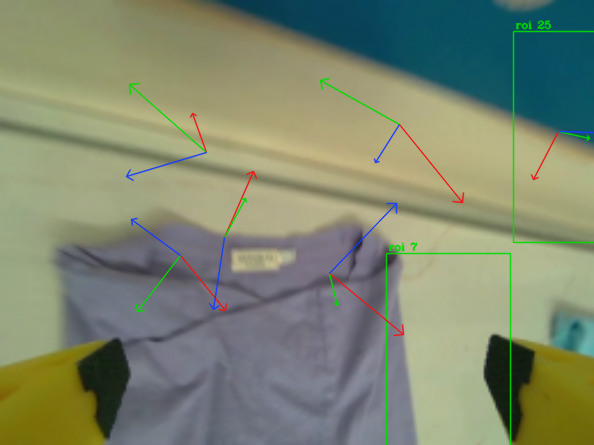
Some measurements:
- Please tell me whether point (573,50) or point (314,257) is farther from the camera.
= point (314,257)
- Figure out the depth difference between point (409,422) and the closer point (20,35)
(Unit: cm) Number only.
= 10.8
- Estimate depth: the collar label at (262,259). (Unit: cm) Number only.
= 29.8
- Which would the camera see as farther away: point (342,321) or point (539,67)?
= point (342,321)
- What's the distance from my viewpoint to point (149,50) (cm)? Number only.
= 21.7
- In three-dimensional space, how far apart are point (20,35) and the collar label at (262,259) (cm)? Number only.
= 21.0
